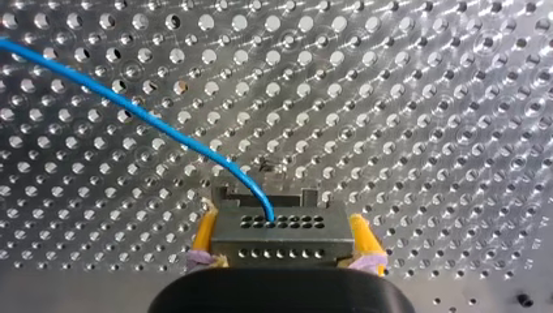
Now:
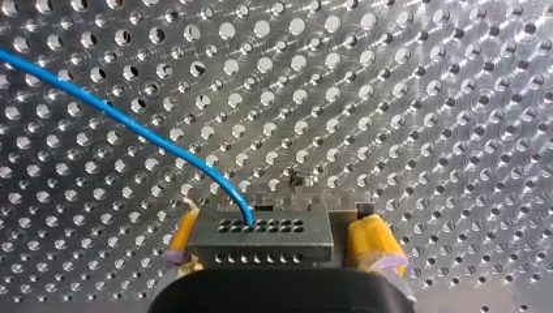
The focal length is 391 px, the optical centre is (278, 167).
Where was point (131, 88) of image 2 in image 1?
[113, 69]
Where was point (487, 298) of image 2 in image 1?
[439, 290]
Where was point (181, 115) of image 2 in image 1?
[160, 99]
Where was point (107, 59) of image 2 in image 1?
[92, 40]
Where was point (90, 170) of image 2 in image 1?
[70, 145]
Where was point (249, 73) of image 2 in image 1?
[226, 64]
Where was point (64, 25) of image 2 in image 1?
[51, 5]
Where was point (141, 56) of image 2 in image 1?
[124, 40]
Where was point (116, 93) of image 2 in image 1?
[99, 73]
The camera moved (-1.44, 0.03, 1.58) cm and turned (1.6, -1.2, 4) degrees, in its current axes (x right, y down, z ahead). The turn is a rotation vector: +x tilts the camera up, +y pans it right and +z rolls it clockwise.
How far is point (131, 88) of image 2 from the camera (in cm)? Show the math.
In image 1: (113, 69)
Lens distortion: small
With the camera's turn undone = (113, 69) rotated by (-1.6, 1.2, -4) degrees = (118, 93)
Parallax in x = 118 - 131 = -13 px
Pixels from centre = 118 - 278 = -160 px
Depth = (focal length · move right - pixels from centre · move ahead) / parallax = (391 · (-1.44) - (-160) · 1.58) / (-13) = (-563.04 - (-252.8)) / (-13) = -310.24 / (-13) = 23.9 cm
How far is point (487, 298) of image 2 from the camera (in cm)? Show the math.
In image 1: (439, 290)
Lens distortion: small
With the camera's turn undone = (439, 290) rotated by (-1.6, 1.2, -4) degrees = (459, 291)
Parallax in x = 459 - 487 = -28 px
Pixels from centre = 459 - 278 = 181 px
Depth = (focal length · move right - pixels from centre · move ahead) / parallax = (391 · (-1.44) - 181 · 1.58) / (-28) = (-563.04 - 285.98) / (-28) = -849.02 / (-28) = 30.3 cm
